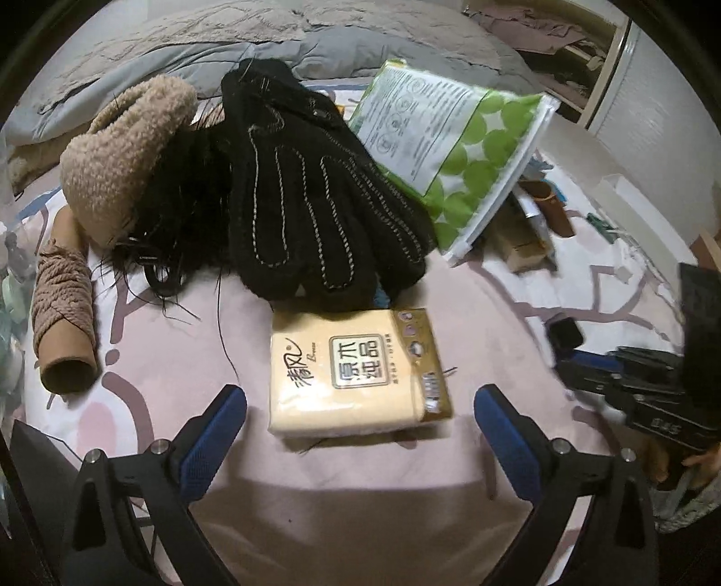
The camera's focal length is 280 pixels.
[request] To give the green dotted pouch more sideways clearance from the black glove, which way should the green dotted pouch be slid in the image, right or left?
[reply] right
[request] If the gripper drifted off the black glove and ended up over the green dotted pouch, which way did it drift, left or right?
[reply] right
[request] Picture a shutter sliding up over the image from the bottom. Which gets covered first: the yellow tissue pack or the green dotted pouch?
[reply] the yellow tissue pack
